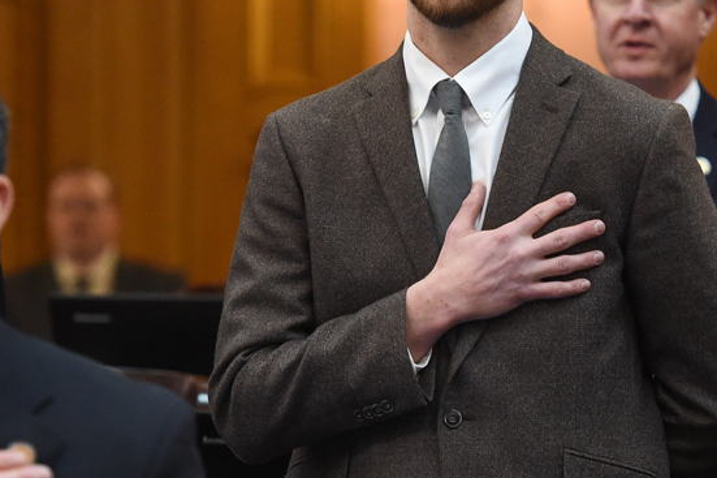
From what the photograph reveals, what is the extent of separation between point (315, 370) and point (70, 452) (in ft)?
4.56

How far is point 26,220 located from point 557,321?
32.6 ft

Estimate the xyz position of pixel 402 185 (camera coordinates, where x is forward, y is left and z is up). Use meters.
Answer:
(5.47, -0.06, 0.07)

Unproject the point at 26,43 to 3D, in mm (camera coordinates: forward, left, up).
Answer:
(15278, 1221, 719)

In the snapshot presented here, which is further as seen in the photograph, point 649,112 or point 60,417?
point 649,112

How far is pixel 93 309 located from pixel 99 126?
22.4 feet

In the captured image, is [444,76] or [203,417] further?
[203,417]

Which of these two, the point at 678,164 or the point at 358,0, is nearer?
the point at 678,164

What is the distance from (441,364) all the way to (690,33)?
3224mm

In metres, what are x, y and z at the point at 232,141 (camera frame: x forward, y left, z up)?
(15.00, 0.46, 0.35)

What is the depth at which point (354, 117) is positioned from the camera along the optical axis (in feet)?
18.4

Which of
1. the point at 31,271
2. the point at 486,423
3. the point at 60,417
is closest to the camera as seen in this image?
the point at 60,417

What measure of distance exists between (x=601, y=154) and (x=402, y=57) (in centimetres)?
39

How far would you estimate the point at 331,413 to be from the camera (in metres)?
5.25

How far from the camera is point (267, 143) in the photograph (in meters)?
5.65

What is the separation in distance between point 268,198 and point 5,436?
1.75 m

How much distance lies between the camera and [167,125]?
1505 centimetres

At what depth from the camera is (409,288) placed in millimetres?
5246

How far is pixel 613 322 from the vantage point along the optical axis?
538cm

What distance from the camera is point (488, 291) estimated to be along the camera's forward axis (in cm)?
517

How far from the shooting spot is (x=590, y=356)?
531 centimetres

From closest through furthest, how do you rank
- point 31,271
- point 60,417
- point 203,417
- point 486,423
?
point 60,417 < point 486,423 < point 203,417 < point 31,271

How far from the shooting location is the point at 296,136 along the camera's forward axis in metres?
5.63
